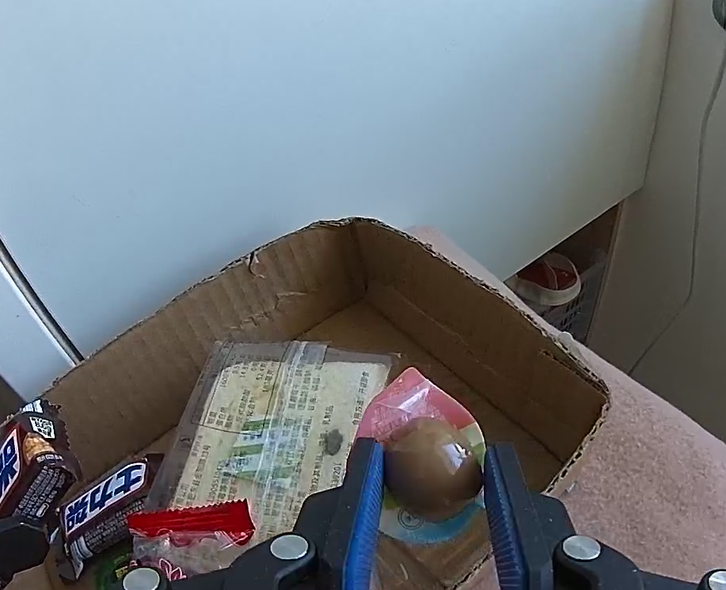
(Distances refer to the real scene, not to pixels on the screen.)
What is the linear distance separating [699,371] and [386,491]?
630 mm

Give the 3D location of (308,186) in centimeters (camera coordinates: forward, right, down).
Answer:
(28.2, -3.3, -6.4)

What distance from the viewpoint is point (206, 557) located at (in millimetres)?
138

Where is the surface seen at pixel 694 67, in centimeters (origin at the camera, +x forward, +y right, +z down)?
(40.2, 35.0, -26.1)

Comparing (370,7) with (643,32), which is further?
(643,32)

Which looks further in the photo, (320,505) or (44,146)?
(44,146)

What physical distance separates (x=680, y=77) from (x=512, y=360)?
46.0cm

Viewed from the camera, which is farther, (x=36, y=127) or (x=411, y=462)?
(x=36, y=127)

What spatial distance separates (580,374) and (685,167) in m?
0.47

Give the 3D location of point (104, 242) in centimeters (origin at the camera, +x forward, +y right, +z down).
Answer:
(22.2, -13.1, -2.8)

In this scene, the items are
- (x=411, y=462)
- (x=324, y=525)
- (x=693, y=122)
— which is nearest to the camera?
(x=324, y=525)

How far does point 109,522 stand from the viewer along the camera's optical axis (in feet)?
0.58

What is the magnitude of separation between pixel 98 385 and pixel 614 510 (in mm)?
243

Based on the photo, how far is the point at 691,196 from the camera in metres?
0.48

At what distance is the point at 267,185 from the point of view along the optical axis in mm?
266

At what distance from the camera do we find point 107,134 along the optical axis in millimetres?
196

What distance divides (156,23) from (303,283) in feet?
0.50

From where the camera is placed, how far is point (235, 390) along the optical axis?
19.2 centimetres

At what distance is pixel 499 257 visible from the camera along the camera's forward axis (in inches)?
17.35

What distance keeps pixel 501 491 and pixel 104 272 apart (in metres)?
0.22

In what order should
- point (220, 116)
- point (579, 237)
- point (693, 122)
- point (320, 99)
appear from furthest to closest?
point (579, 237), point (693, 122), point (320, 99), point (220, 116)

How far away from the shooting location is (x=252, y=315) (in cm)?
24.8

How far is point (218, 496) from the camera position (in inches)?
6.31
